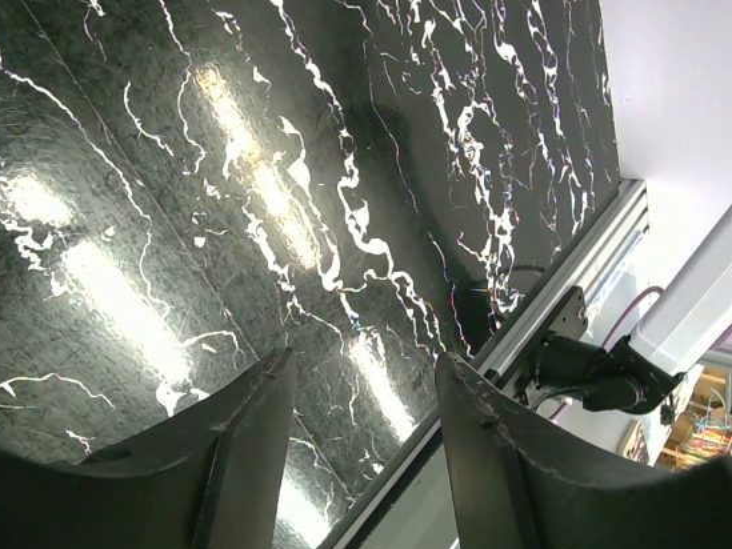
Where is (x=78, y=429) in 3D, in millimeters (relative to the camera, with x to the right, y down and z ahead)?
(-151, 82, 269)

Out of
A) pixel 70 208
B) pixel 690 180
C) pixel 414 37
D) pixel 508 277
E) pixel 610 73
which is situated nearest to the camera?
pixel 70 208

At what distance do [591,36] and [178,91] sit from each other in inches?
18.27

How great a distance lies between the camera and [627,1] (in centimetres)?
57.3

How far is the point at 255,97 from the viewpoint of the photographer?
1.011 feet

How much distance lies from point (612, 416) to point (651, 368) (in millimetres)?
343

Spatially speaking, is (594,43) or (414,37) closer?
(414,37)

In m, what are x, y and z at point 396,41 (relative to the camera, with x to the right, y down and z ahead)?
(0.022, -0.165, 0.374)

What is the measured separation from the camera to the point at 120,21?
10.03 inches

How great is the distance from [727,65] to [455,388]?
0.634m

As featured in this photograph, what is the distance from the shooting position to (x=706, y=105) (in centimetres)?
60.1

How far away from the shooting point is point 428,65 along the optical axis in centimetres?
40.0

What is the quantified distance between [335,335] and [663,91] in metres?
0.518

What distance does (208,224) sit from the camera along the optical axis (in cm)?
30.1

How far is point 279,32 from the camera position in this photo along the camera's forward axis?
31.2 centimetres

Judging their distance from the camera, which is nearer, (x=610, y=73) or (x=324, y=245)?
(x=324, y=245)

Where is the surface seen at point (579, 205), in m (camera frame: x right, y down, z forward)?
(0.246, -0.079, 0.597)

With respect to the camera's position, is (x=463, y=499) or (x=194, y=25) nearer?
(x=463, y=499)

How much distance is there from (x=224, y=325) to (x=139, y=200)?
0.089m

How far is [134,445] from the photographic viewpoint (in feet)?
0.251

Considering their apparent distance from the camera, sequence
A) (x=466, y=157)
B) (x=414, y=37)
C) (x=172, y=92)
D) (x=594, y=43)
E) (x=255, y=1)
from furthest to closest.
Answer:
(x=594, y=43) > (x=466, y=157) > (x=414, y=37) > (x=255, y=1) > (x=172, y=92)

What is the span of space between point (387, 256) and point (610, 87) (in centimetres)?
39.0

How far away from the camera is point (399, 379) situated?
0.436 m
